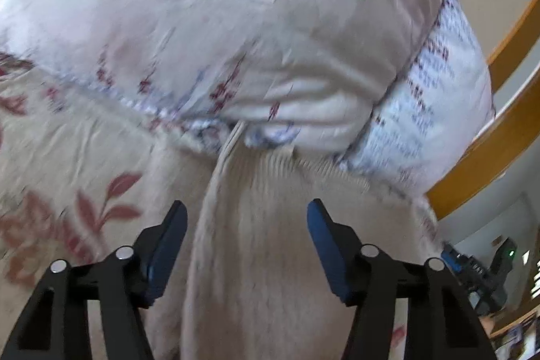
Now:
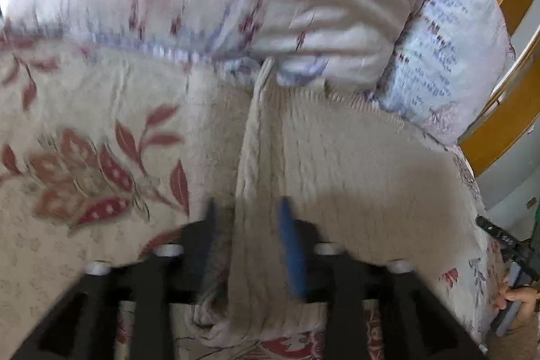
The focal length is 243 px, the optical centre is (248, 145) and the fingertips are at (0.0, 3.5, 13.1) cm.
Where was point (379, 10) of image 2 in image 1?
[363, 79]
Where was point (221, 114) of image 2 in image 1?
[182, 190]
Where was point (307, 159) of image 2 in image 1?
[261, 235]
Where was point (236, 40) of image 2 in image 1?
[207, 106]
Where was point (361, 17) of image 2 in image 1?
[342, 86]
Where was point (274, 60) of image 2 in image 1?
[244, 125]
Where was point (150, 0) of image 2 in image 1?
[119, 56]
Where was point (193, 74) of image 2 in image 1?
[159, 138]
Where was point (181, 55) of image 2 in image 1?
[149, 109]
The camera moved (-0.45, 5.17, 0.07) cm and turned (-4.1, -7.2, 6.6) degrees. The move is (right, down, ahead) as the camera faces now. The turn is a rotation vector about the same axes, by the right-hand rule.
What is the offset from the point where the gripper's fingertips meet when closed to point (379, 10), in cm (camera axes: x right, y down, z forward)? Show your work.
Same point in image 1: (363, 79)
Lens distortion: too large to triangulate
Estimated depth ~ 22.6 cm
Right of the camera ~ 15.7 cm
Down from the camera ~ -16.1 cm
From the fingertips = (right, down, depth) - fingertips = (15.7, -16.1, 22.6) - (0.0, 3.5, 13.1) = (15.7, -19.6, 9.5) cm
Would the fingertips close on that exact spot? no
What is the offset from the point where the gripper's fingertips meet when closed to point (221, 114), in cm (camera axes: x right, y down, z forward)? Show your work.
Same point in image 1: (182, 190)
Lens distortion: small
Corrected for the turn = (182, 190) rotated by (4.1, 7.2, -6.6) degrees = (219, 177)
Parallax in y = 177 - 114 = 63 px
Pixels from centre = 177 - 145 = 32 px
Depth = (focal length * move down - pixels from centre * move ahead) / parallax = (243 * 5.17 - 32 * 0.07) / 63 = (1256.31 - 2.24) / 63 = 1254.07 / 63 = 19.9 cm
Right of the camera = (x - centre x) * depth / focal length = (221 - 248) * 19.9 / 243 = -2.2 cm
Down from the camera = (y - centre y) * depth / focal length = (114 - 145) * 19.9 / 243 = -2.5 cm
From the fingertips = (right, down, depth) - fingertips = (-2.2, -2.5, 19.9) - (0.0, 3.5, 13.1) = (-2.2, -6.0, 6.8) cm
Would the fingertips close on that exact spot? no
